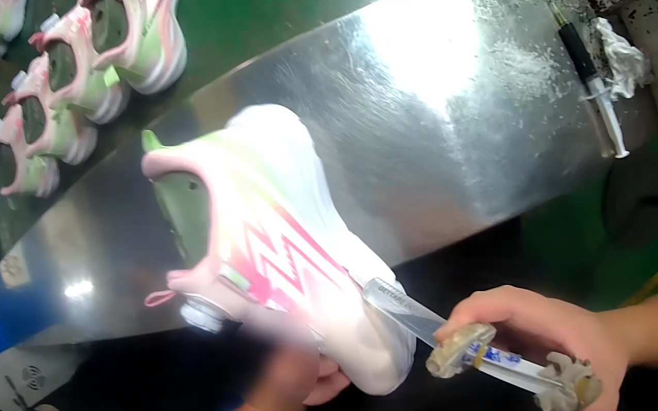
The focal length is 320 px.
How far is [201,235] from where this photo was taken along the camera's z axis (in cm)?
18.9

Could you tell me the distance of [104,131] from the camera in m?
0.35

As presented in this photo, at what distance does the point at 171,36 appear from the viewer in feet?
0.93

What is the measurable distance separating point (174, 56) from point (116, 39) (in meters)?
0.08

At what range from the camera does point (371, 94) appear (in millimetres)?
264

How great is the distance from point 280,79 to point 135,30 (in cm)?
16.9

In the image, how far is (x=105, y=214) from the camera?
35.0 cm

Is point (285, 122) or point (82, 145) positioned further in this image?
point (82, 145)

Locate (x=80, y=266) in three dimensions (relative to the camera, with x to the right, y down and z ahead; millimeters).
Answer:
(-379, 102, 368)

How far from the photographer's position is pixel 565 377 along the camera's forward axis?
0.10m

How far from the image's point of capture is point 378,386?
21.0 cm

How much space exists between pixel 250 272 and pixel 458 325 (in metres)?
0.12

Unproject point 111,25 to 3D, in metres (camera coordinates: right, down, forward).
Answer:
(-0.219, -0.173, 0.220)

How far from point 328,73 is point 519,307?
0.781 feet

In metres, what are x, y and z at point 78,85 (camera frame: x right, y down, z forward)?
(-0.289, -0.130, 0.258)

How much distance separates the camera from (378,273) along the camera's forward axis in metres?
0.22

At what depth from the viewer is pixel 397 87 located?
0.850ft

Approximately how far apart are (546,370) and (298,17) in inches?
14.08

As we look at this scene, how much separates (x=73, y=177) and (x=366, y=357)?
0.47 metres
